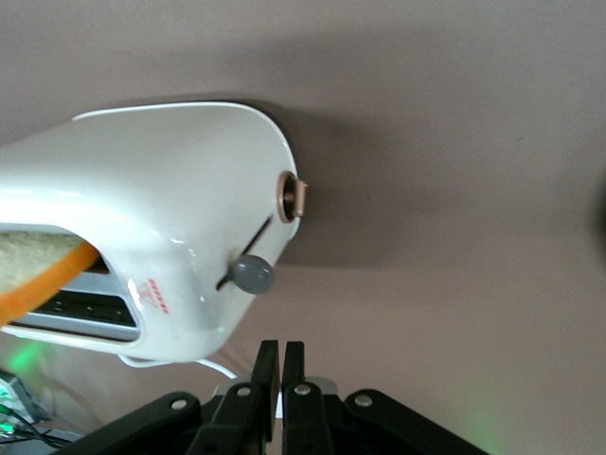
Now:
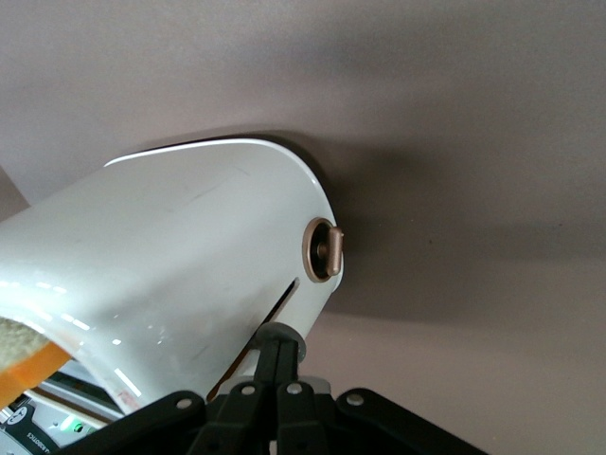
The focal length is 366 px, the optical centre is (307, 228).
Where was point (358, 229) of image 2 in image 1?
[313, 187]
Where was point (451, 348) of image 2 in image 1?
[379, 288]
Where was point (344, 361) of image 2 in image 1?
[289, 310]
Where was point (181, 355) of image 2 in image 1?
[201, 250]
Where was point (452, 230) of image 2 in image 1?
[386, 188]
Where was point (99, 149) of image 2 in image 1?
[65, 104]
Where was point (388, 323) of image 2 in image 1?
[331, 270]
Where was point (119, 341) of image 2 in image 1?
[158, 233]
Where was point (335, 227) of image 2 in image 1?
[299, 180]
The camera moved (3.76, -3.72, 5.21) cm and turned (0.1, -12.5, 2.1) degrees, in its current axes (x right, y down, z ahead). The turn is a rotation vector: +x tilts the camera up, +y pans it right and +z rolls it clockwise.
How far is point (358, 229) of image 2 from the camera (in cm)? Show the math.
Same point in image 1: (313, 187)
Lens distortion: small
Corrected for the turn = (313, 187) rotated by (-0.1, 12.5, -2.1) degrees = (393, 185)
Parallax in y = 185 - 229 = -44 px
Pixels from centre = 185 - 228 = -43 px
Depth = (focal length · move down - pixels from centre · move ahead) / parallax = (366 · (-3.72) - (-43) · 5.21) / (-44) = (-1361.52 - (-224.03)) / (-44) = -1137.49 / (-44) = 25.9 cm
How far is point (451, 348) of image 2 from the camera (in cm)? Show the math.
Same point in image 1: (379, 288)
Lens distortion: small
Corrected for the turn = (379, 288) rotated by (-0.1, 12.5, -2.1) degrees = (470, 289)
Parallax in y = 289 - 348 = -59 px
Pixels from centre = 289 - 228 = 61 px
Depth = (focal length · move down - pixels from centre · move ahead) / parallax = (366 · (-3.72) - 61 · 5.21) / (-59) = (-1361.52 - 317.81) / (-59) = -1679.33 / (-59) = 28.5 cm
